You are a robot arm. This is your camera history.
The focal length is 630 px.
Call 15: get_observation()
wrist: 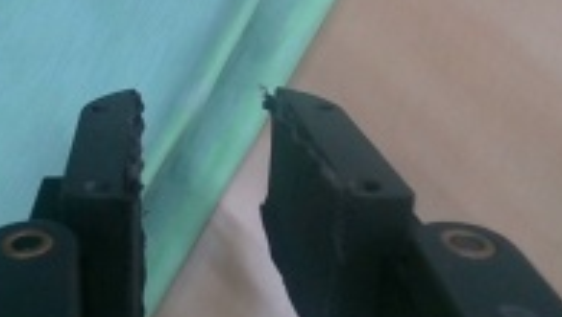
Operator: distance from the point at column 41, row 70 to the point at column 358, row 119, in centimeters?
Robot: 7.5 centimeters.
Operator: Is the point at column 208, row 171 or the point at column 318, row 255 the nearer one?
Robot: The point at column 318, row 255.
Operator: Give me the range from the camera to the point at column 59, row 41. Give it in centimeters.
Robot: 14.3 centimeters.
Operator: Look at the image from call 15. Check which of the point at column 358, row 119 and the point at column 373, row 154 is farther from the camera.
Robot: The point at column 358, row 119.
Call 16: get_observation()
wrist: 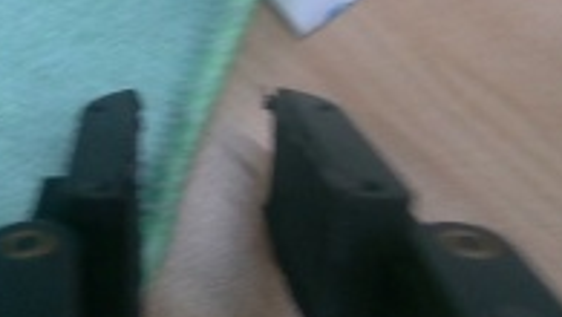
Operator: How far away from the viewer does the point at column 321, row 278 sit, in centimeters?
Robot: 8.0 centimeters.
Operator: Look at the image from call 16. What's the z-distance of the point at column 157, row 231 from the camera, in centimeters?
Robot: 11.1 centimeters.
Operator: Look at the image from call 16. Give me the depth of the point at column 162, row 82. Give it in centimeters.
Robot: 11.2 centimeters.
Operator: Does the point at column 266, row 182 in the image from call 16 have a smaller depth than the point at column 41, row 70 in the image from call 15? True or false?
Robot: True.
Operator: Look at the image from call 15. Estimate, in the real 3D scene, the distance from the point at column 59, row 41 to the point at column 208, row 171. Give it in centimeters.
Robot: 4.8 centimeters.
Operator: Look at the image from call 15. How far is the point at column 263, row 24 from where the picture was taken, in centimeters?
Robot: 15.6 centimeters.
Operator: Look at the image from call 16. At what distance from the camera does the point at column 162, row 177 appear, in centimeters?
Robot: 11.4 centimeters.
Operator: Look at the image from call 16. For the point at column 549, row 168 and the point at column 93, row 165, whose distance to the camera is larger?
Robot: The point at column 549, row 168.
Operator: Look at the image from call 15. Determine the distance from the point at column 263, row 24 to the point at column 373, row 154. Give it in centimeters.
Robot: 8.0 centimeters.
